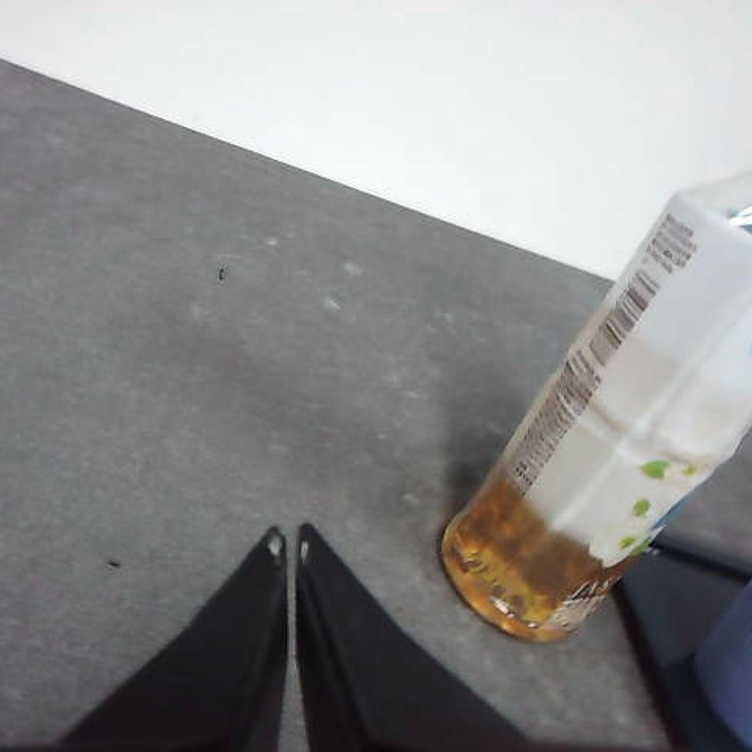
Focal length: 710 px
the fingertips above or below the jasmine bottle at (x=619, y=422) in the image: below
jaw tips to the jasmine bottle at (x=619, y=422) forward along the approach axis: 110 millimeters
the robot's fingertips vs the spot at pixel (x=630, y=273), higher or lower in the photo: lower
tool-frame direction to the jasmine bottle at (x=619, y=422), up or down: down
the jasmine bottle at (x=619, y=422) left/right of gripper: right
